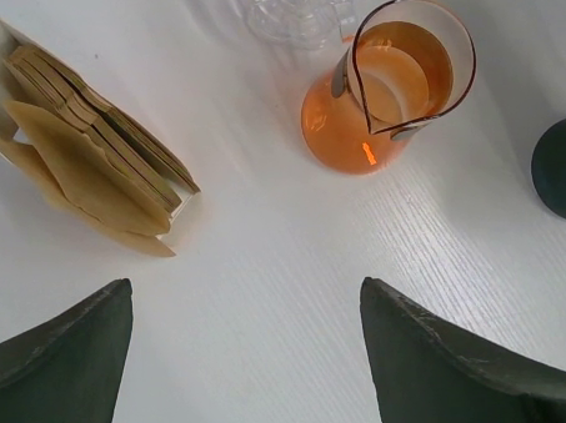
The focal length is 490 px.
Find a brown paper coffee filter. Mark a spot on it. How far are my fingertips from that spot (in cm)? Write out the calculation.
Where the fingertips would meet: at (245, 289), depth ≈ 14.9 cm
Brown paper coffee filter: at (79, 165), depth ≈ 29.7 cm
Forward = object depth − fingertip depth = 29.7 − 14.9 = 14.8 cm
Right of the fingertips ≈ -10.3 cm
Down from the fingertips ≈ -5.8 cm
Total distance = √(forward² + right² + down²) = √(14.8² + (-10.3)² + (-5.8)²) = 18.9 cm
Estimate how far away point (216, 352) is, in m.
0.382
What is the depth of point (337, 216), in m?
0.395
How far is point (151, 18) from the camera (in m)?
0.395
